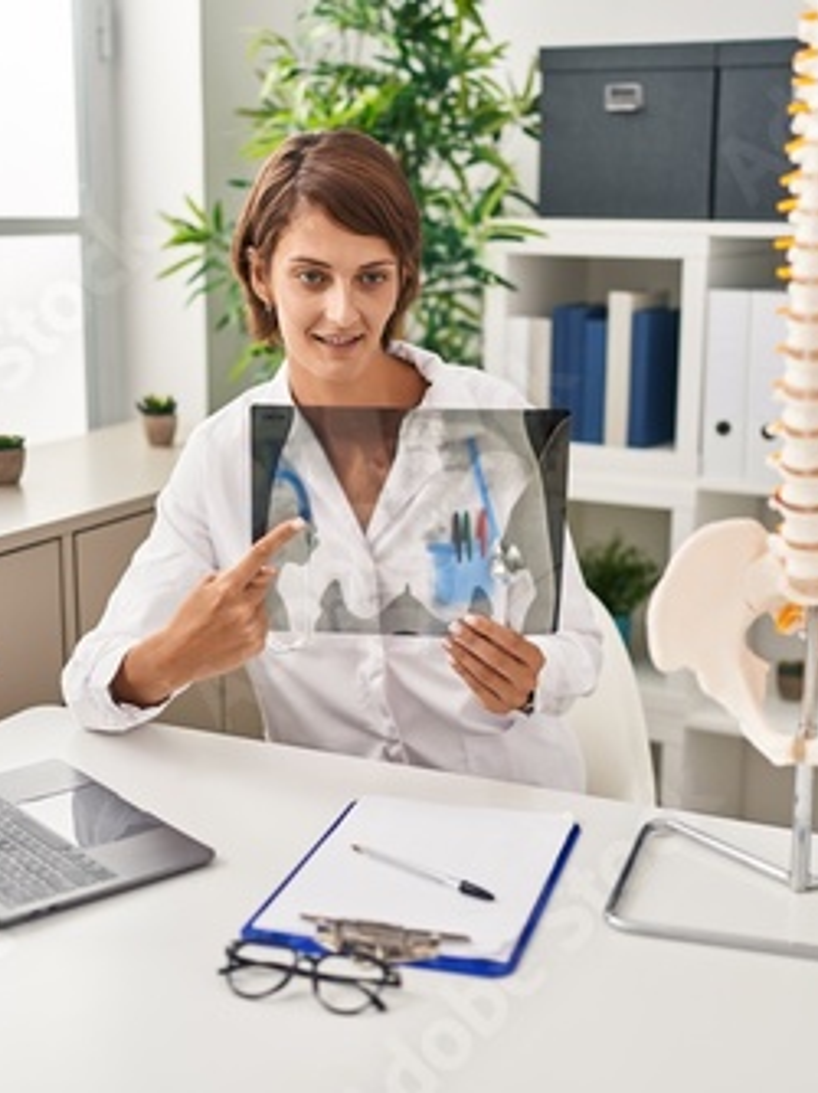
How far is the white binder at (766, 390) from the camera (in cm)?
255.9
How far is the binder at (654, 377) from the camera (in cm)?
270.5
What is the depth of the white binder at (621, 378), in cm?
269.5
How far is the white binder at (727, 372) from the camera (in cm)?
259.0
